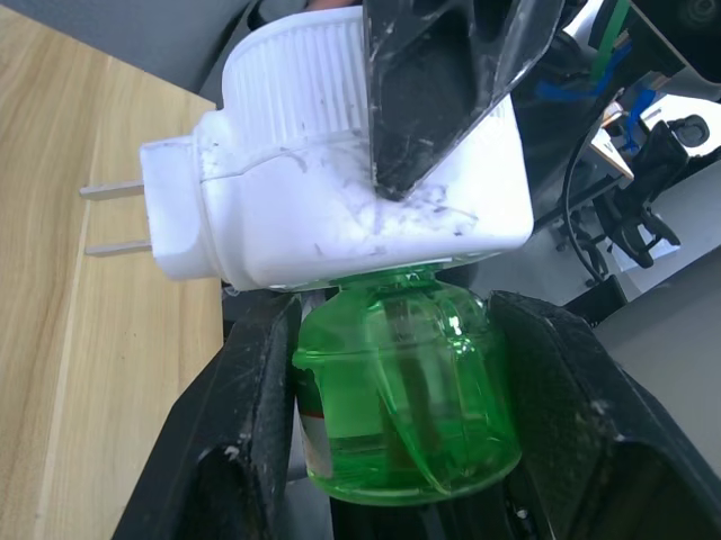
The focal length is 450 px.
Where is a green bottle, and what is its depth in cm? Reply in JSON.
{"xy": [399, 360], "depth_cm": 7.3}
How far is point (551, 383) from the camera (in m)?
0.07
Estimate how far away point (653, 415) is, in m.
0.06
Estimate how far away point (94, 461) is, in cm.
24.7
